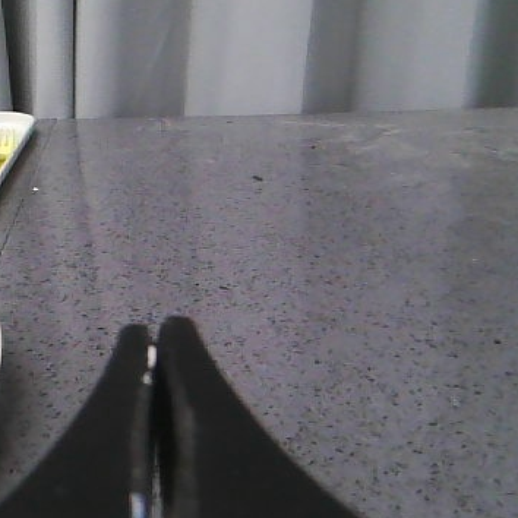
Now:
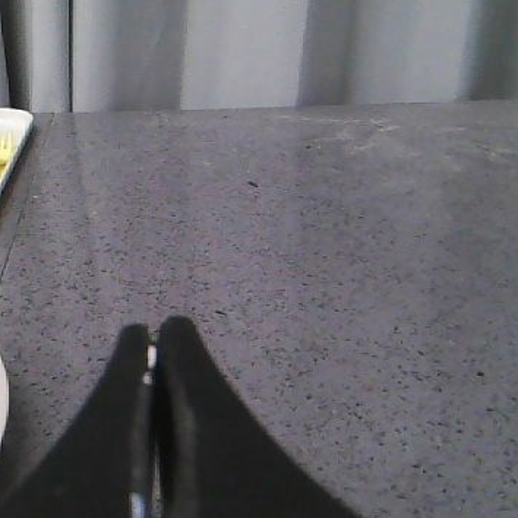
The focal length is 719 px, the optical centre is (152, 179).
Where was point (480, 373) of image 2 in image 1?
[497, 341]
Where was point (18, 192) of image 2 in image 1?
[18, 184]
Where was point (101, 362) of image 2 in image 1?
[101, 334]
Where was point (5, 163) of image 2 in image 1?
[5, 158]
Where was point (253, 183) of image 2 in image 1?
[258, 177]
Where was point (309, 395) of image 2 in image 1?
[317, 360]
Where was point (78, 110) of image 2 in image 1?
[80, 116]
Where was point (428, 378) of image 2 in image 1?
[442, 345]
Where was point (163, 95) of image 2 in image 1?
[166, 103]
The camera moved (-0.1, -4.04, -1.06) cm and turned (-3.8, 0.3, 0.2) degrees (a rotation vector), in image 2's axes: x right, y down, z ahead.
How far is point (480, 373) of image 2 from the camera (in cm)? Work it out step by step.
Match in image 1: (497, 341)
Lens distortion: small
Corrected for the turn = (497, 341) rotated by (3.8, -0.3, -0.2) degrees = (489, 290)
Disparity in y = 290 - 373 = -83 px
Pixels from centre = 290 - 179 = 111 px
Depth = (focal length · move down - pixels from centre · move ahead) / disparity = (719 · (-4.04) - 111 · (-1.06)) / (-83) = (-2904.76 - (-117.66)) / (-83) = -2787.1 / (-83) = 33.6 cm
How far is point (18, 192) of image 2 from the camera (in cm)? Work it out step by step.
Match in image 1: (18, 184)
Lens distortion: small
Corrected for the turn = (18, 184) rotated by (3.8, -0.3, -0.2) degrees = (14, 137)
Disparity in y = 137 - 192 = -55 px
Pixels from centre = 137 - 179 = -42 px
Depth = (focal length · move down - pixels from centre · move ahead) / disparity = (719 · (-4.04) - (-42) · (-1.06)) / (-55) = (-2904.76 - 44.52) / (-55) = -2949.28 / (-55) = 53.6 cm
